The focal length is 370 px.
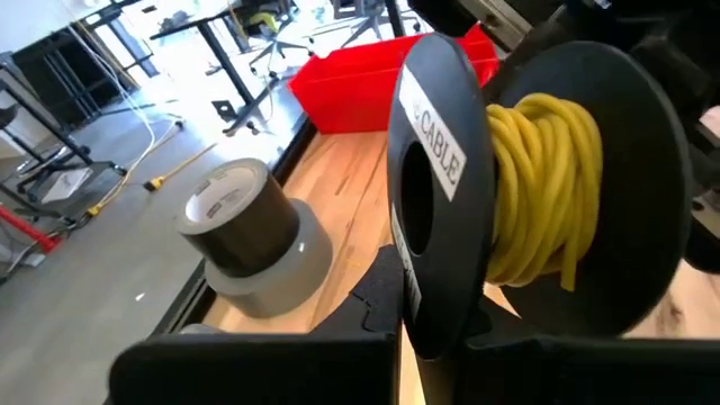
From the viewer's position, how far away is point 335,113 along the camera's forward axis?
0.580 metres

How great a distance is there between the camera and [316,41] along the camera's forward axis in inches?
133.62

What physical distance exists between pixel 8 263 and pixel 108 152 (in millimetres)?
1261

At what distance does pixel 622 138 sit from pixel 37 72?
4557 mm

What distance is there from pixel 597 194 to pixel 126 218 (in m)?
2.843

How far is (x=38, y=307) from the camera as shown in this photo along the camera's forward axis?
2003 mm

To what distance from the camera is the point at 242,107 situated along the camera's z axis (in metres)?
3.049

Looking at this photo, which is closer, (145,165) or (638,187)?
(638,187)

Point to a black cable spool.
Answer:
[444, 169]

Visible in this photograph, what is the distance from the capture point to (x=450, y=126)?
0.218 ft

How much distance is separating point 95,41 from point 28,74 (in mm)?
628

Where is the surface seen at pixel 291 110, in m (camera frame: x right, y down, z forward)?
(-0.550, -0.735, 2.806)

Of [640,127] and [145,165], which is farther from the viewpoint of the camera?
[145,165]

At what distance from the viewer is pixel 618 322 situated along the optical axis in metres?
0.080

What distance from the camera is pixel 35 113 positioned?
2832 millimetres

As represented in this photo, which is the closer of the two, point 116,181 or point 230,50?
point 116,181

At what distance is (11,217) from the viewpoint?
2.388 m

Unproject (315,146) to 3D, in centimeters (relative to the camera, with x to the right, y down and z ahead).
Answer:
(-8.1, -10.0, 61.6)
